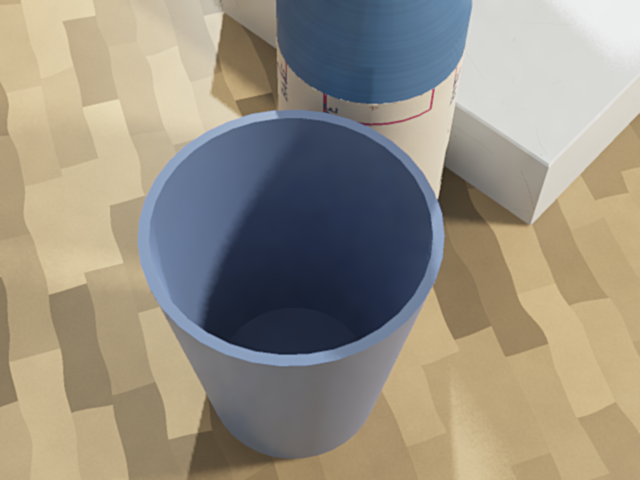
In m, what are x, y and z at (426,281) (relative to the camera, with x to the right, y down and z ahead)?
(0.028, 0.011, 0.280)

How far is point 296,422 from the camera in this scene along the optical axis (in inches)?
12.31

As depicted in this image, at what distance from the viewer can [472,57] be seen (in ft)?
1.306

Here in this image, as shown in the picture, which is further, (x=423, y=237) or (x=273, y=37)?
(x=273, y=37)

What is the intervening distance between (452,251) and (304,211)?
0.080 metres

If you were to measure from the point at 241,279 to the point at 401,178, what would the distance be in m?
0.078

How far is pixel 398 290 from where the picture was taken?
0.326m

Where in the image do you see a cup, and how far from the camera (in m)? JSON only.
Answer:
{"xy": [291, 271], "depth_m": 0.362}

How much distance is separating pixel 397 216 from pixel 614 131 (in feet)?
0.470

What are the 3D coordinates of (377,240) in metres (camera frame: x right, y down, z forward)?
(0.018, 0.000, 0.331)

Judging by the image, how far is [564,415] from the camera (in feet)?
1.185

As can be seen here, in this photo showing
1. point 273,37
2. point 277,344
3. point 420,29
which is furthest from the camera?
point 273,37

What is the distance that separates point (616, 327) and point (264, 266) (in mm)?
128

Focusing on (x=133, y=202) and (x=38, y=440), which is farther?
(x=133, y=202)

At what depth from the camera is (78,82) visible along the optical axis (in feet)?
1.440

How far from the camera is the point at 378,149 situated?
30.6 cm

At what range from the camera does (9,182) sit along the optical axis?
1.349 ft

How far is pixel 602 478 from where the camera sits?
0.349 m
